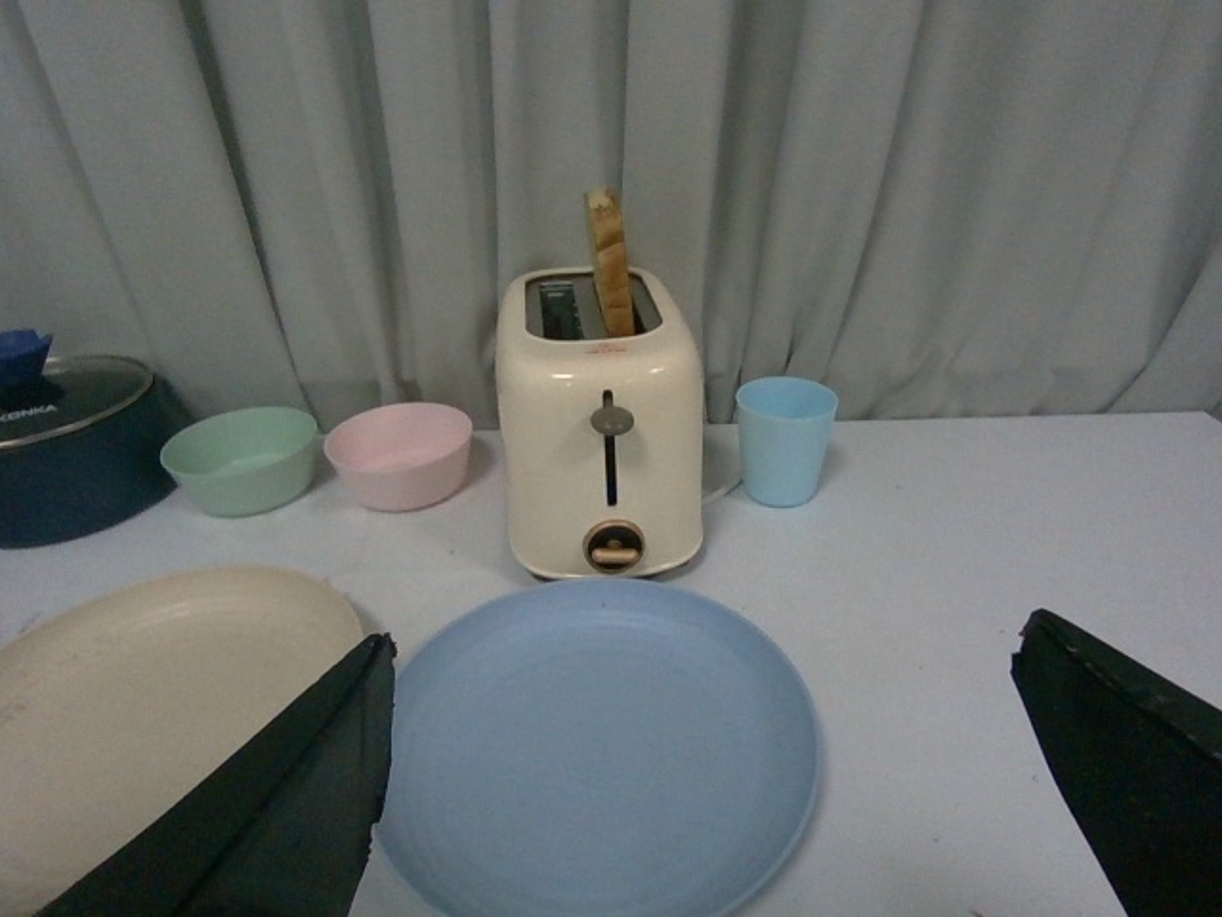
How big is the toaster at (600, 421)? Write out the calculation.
Physical span ≈ 19.2 cm
Edge pixels: (598, 304), (604, 573)
Span in the image = √((604 - 598)² + (573 - 304)²) = 269 px
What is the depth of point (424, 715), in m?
0.41
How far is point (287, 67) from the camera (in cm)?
54.6
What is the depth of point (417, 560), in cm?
56.0
